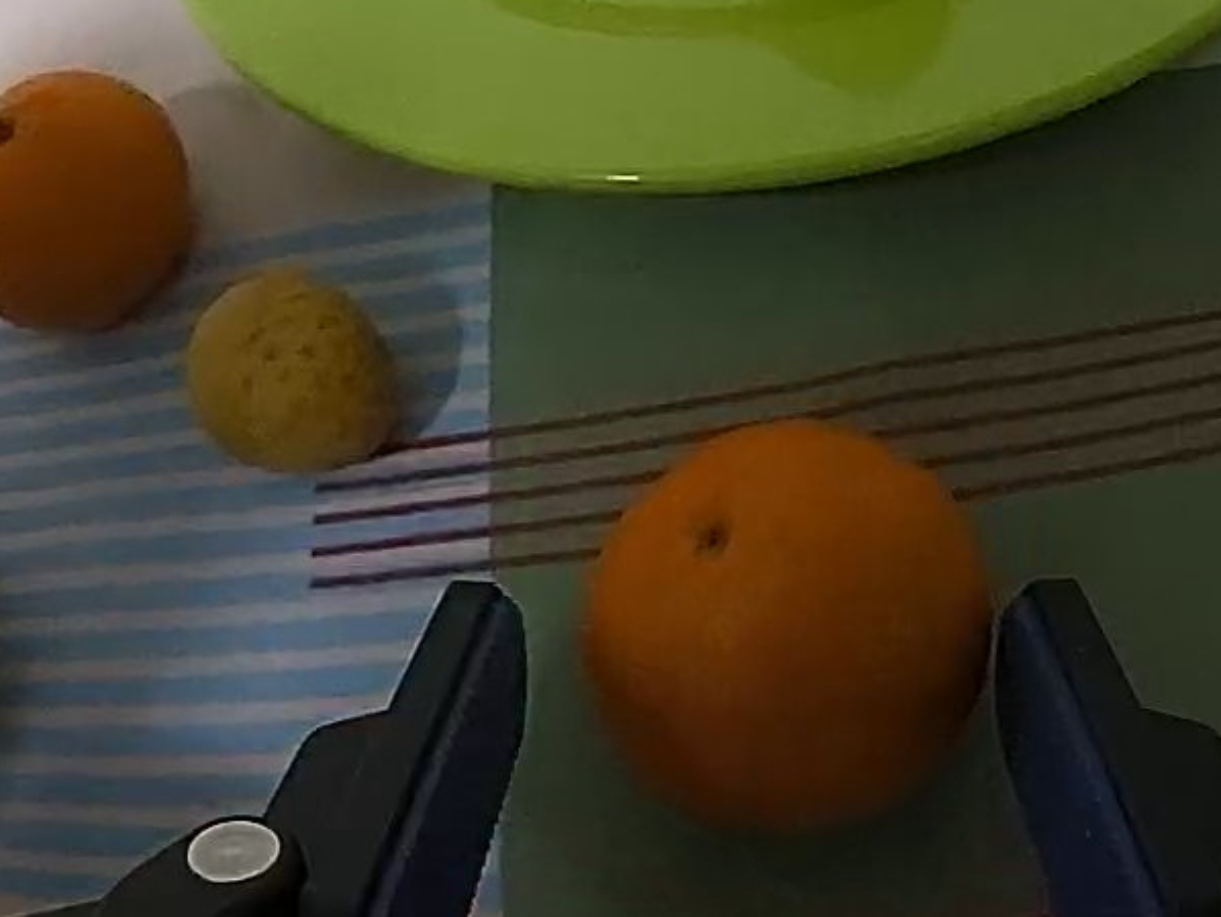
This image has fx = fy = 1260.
the large orange near x=780, y=605 width:
1.5 inches.
camera range to the large orange near x=780, y=605:
4.2 inches.
